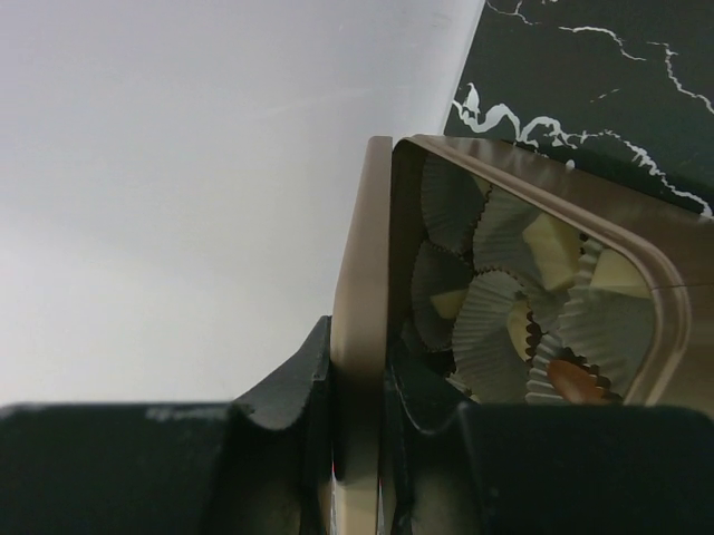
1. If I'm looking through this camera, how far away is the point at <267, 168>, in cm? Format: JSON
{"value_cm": 32.6}
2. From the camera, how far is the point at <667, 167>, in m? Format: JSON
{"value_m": 0.163}
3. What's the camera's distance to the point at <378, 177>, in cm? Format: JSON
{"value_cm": 17.0}
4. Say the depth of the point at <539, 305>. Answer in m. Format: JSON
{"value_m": 0.201}
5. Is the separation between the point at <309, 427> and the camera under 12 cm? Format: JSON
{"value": true}
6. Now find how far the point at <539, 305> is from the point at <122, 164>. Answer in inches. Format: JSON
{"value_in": 10.9}
